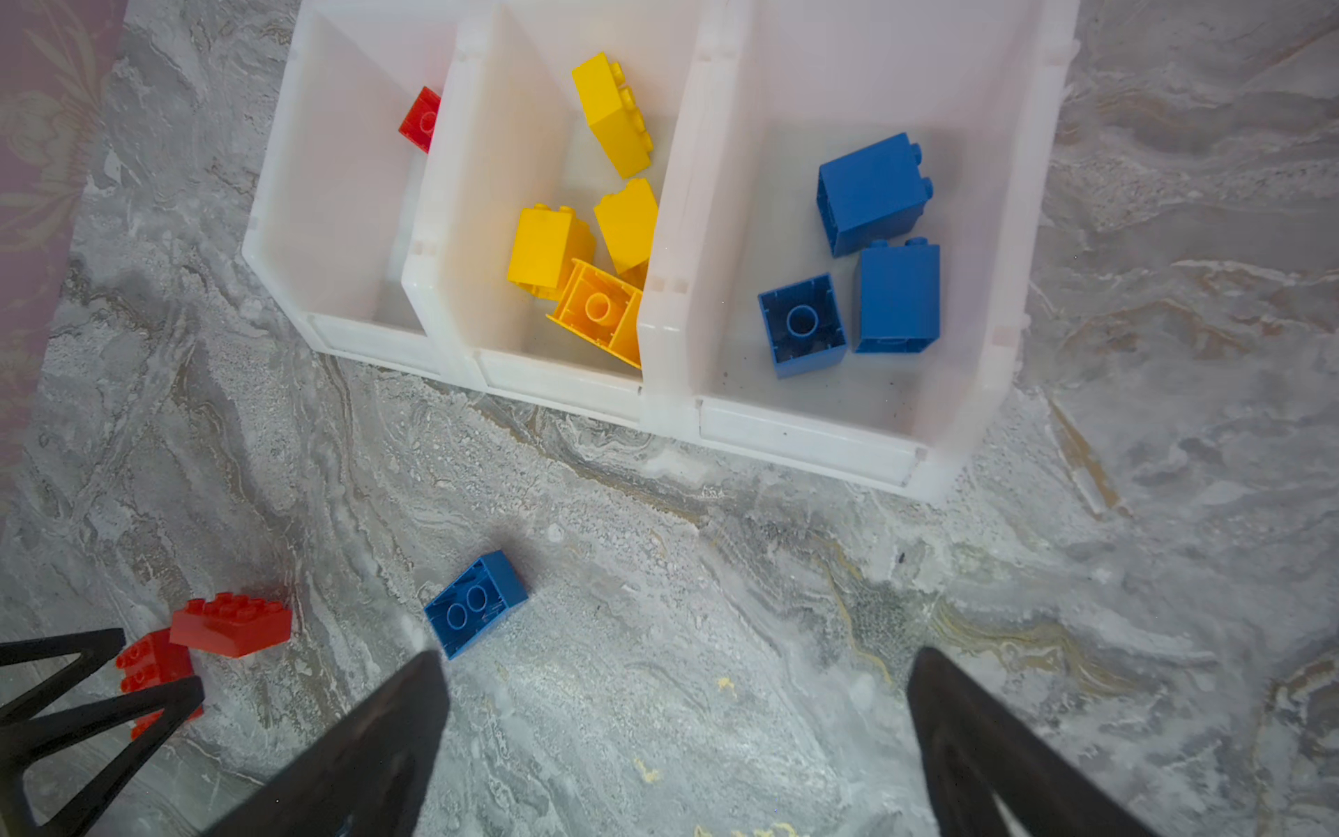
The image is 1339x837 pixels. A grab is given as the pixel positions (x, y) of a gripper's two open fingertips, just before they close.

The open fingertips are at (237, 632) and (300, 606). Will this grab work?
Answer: No

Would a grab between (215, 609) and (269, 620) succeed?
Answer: No

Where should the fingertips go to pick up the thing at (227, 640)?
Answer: [[259, 573], [276, 667]]

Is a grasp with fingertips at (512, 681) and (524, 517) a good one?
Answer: No

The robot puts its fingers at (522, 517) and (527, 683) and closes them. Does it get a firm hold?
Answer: No

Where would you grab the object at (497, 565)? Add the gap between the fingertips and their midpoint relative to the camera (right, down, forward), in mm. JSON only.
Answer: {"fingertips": [[464, 558], [510, 642]], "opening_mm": 54, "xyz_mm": [-110, 105, 276]}

